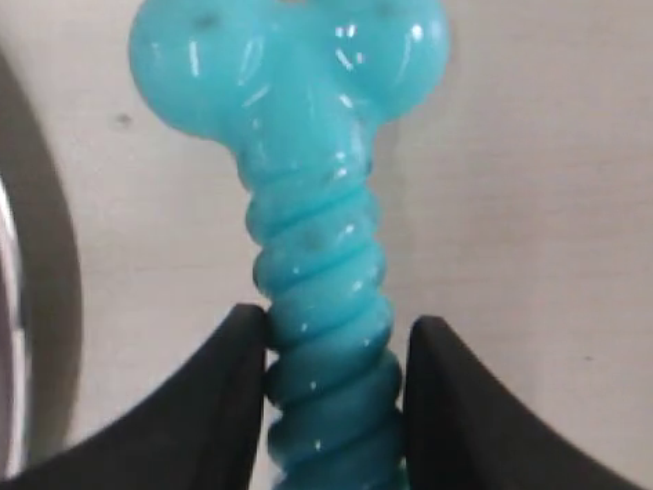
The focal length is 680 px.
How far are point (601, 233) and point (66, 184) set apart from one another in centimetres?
11.6

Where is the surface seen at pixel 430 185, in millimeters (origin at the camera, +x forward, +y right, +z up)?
(147, 22, 13)

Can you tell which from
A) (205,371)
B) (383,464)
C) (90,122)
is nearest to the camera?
(205,371)

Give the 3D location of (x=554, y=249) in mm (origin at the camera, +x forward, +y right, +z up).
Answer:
(150, 50, -1)

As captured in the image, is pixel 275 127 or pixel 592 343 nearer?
pixel 275 127

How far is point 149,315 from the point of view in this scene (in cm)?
15.0

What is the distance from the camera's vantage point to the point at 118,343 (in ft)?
0.493

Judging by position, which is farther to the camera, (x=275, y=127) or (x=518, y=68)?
(x=518, y=68)

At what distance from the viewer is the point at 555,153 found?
147mm

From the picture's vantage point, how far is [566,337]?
0.154 m

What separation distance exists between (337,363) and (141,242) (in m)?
0.057

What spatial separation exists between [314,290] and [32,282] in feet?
0.226

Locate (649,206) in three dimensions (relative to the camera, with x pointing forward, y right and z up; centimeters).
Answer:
(14.9, 7.0, 0.9)

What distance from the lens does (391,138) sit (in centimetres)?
14.5

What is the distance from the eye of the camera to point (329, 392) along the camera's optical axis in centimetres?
11.4

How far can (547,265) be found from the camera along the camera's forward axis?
151 mm

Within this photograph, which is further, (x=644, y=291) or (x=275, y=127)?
(x=644, y=291)

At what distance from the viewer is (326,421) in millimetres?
113

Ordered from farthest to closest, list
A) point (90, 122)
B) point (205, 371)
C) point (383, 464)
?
point (90, 122)
point (383, 464)
point (205, 371)

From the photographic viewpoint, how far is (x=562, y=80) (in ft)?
0.472

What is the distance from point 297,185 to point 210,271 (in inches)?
1.60

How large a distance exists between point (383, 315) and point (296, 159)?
0.102ft
